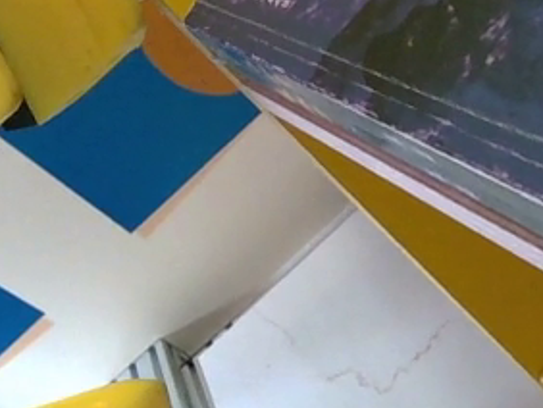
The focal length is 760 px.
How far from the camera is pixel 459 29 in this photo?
135 millimetres

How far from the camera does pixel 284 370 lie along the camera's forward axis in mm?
742

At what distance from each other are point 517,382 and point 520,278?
0.895 feet

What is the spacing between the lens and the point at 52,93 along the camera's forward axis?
234 millimetres

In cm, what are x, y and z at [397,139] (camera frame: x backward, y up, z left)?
(-13.8, 1.2, -2.3)

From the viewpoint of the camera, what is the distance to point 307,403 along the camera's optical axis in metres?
0.700

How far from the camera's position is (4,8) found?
223 millimetres

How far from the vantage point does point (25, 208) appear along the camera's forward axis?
759 millimetres

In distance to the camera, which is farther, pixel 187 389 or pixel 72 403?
pixel 187 389

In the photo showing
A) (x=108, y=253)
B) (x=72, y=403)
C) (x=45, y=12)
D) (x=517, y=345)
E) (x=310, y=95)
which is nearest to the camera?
(x=72, y=403)

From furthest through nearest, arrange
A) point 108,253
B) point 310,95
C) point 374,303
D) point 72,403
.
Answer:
point 108,253
point 374,303
point 310,95
point 72,403

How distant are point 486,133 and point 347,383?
0.590 m

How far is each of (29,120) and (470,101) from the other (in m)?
0.161

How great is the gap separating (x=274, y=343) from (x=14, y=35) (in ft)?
1.906

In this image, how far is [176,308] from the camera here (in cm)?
87.9

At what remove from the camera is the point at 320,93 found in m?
0.157

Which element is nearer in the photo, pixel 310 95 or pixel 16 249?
pixel 310 95

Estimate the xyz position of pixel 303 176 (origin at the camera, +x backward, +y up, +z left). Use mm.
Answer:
(-840, 32, -36)

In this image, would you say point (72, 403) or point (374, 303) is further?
point (374, 303)

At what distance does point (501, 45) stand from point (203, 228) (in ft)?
2.360

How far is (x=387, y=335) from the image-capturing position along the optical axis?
681 millimetres

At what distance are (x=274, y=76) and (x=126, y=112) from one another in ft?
1.902

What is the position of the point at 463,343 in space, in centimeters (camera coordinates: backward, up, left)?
(-62.4, -11.5, -15.9)
